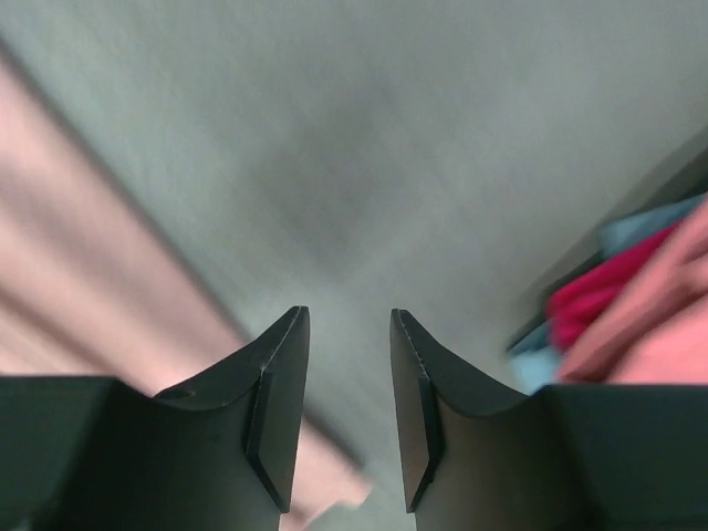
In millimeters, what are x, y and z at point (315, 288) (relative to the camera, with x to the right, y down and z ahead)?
(-19, 11, 206)

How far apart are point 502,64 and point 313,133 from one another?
9.4cm

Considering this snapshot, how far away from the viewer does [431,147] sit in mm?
201

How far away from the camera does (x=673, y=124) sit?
23.3 cm

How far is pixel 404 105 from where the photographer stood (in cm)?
19.2

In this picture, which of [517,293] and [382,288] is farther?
[517,293]

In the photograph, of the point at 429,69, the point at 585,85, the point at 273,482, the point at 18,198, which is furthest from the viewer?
the point at 585,85

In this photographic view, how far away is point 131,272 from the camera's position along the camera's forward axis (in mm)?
182

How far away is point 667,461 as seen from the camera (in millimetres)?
31

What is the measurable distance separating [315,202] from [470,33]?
10.1 cm

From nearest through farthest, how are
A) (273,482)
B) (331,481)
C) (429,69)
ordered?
(273,482) → (429,69) → (331,481)

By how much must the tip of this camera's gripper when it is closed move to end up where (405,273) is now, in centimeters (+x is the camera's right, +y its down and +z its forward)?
(2.8, -1.4, 6.7)

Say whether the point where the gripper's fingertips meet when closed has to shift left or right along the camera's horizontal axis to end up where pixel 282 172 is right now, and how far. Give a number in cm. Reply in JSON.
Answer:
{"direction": "left", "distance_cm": 2.9}

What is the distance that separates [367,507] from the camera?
0.840 ft

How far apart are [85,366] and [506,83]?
0.23 metres

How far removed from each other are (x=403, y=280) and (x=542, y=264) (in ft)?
0.27

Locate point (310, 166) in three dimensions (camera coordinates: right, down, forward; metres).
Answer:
(-0.020, -0.043, 0.189)

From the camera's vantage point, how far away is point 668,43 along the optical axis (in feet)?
0.71

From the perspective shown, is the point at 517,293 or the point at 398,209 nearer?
the point at 398,209

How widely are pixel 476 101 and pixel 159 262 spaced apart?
159 millimetres

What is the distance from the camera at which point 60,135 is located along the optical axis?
0.16 meters

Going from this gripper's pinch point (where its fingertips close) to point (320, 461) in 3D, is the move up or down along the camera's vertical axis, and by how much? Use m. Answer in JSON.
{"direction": "down", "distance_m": 0.090}

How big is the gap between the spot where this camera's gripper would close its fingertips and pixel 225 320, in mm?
76

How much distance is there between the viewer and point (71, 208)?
0.17 metres

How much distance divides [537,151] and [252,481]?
8.01 inches

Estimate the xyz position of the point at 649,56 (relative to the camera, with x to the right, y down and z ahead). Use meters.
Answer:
(0.149, -0.105, 0.217)

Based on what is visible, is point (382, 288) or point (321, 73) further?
point (382, 288)
